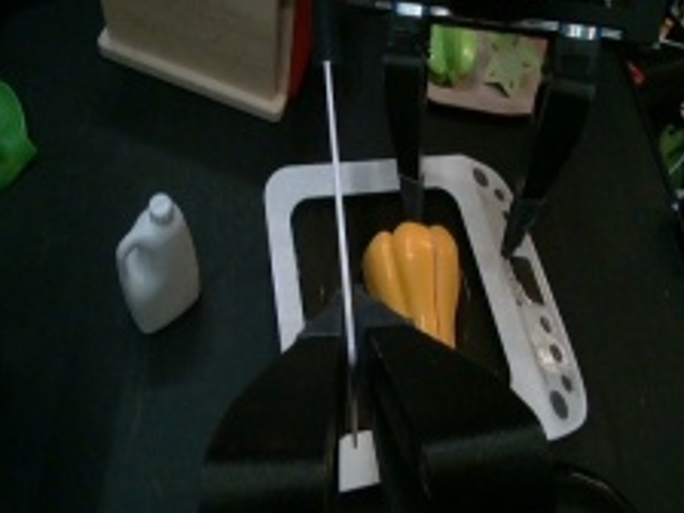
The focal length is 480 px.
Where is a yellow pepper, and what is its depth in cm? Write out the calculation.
Location: (413, 270)
Opposite edges: (365, 278), (459, 288)
Size in the image = √((459 - 365)² + (288 - 278)²) = 95 px
Physical size ≈ 5.2 cm
Depth = focal length · physical size / size in the image = 480 · 5.2 / 95 = 26.3 cm
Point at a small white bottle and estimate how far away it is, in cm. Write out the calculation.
Location: (157, 261)
Opposite edges: (140, 216), (173, 314)
Size in the image = √((173 - 140)² + (314 - 216)²) = 103 px
Physical size ≈ 5.5 cm
Depth = focal length · physical size / size in the image = 480 · 5.5 / 103 = 25.6 cm
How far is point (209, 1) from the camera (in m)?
0.326
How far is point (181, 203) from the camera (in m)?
0.329
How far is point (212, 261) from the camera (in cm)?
31.4
